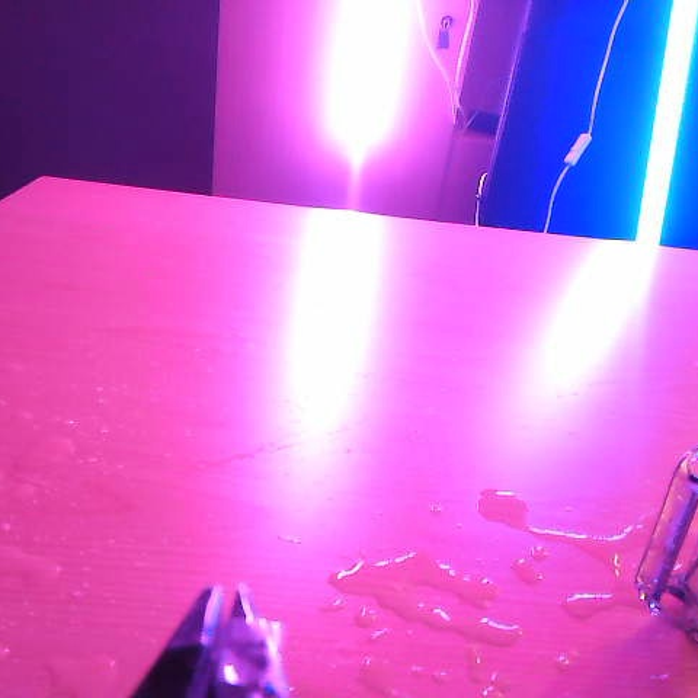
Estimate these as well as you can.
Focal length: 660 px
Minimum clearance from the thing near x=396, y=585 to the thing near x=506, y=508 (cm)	5.2
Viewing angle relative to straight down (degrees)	64
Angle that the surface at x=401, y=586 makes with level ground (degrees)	0
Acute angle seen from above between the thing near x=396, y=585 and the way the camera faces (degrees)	75
